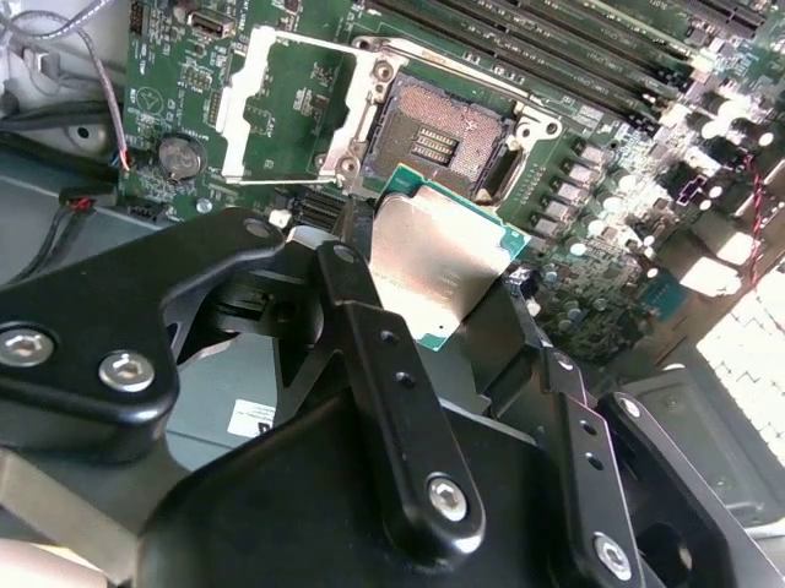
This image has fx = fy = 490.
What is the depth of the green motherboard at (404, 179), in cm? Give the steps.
Physical size ≈ 30.7 cm
Edges: (120, 179), (737, 179)
Size in the image = 737 - 120 = 617 px
Distance = focal length · physical size / size in the image = 490 · 30.7 / 617 = 24.4 cm
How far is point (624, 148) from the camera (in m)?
0.232
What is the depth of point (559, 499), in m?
0.073
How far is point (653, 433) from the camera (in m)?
0.105
